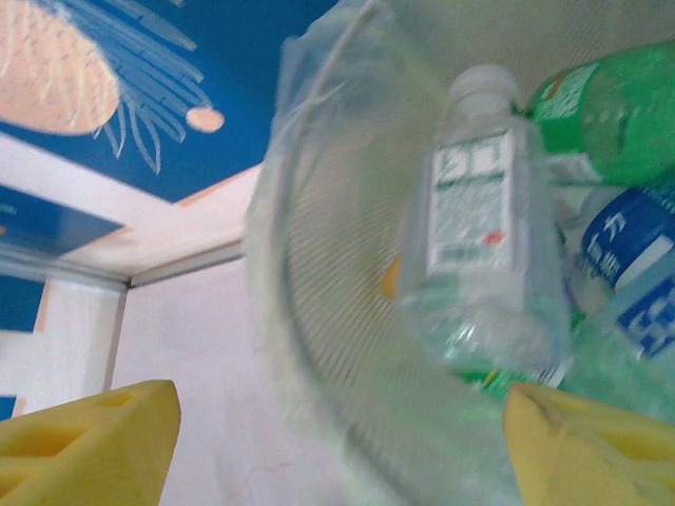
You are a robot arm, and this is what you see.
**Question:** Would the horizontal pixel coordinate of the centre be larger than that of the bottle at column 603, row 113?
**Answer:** no

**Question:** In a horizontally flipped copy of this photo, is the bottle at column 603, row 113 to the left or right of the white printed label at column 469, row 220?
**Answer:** left

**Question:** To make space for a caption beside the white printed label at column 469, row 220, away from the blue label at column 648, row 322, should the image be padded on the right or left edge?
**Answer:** left

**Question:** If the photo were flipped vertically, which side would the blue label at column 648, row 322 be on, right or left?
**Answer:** right

